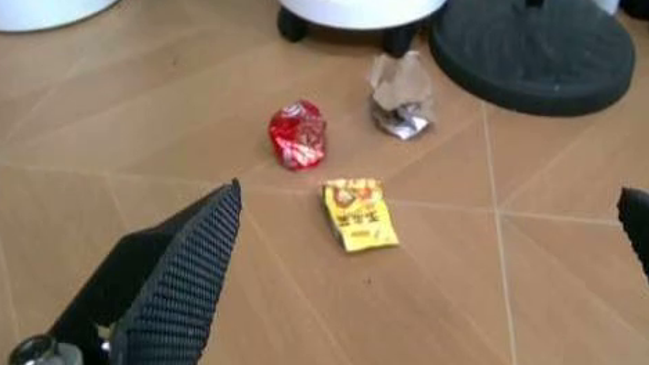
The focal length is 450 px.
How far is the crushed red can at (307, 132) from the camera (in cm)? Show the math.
Physical span ≈ 8.4 cm
Edges: (275, 149), (325, 123)
Span in the image = sqrt((325 - 275)^2 + (149 - 123)^2) = 56 px
Distance from the camera = focal length * physical span / span in the image = 450 * 8.4 / 56 = 67.5 cm
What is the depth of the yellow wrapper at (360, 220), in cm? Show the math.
Physical span ≈ 9.8 cm
Edges: (348, 180), (368, 247)
Span in the image = sqrt((368 - 348)^2 + (247 - 180)^2) = 70 px
Distance from the camera = focal length * physical span / span in the image = 450 * 9.8 / 70 = 63.0 cm
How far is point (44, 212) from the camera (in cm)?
64.8
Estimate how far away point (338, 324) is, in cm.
54.4
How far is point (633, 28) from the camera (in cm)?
103.4
